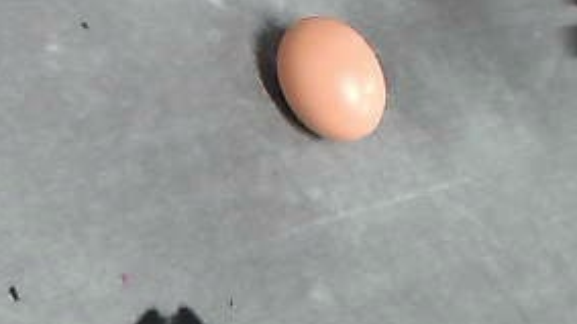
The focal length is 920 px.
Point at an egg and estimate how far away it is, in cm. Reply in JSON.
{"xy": [329, 68], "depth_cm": 40.8}
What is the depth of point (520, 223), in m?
0.458
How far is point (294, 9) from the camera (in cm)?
45.6
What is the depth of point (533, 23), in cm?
54.0
